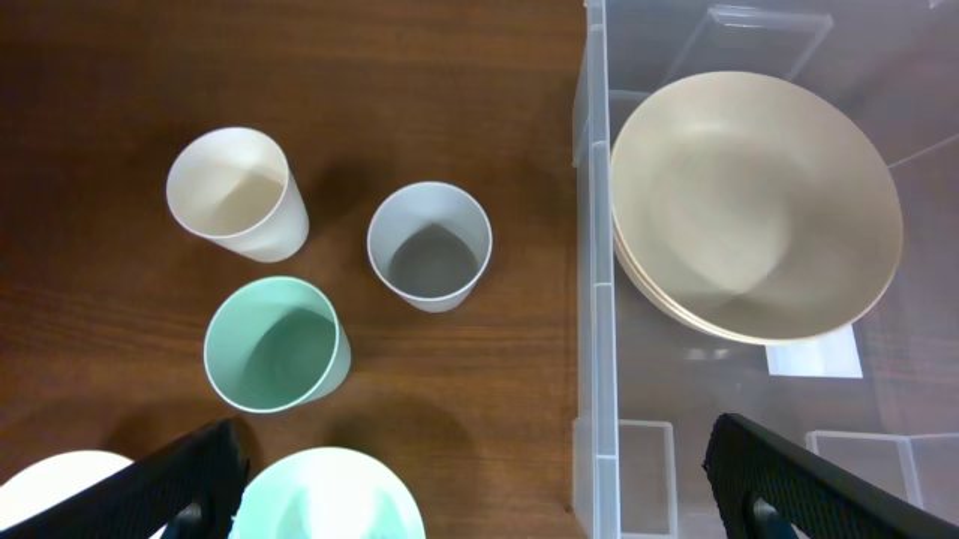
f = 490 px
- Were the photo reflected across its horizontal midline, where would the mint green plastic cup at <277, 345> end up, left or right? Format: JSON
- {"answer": "left"}
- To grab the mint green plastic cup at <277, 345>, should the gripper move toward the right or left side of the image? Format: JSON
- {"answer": "left"}
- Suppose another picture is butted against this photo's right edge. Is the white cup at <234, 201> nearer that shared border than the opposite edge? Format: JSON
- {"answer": "no"}
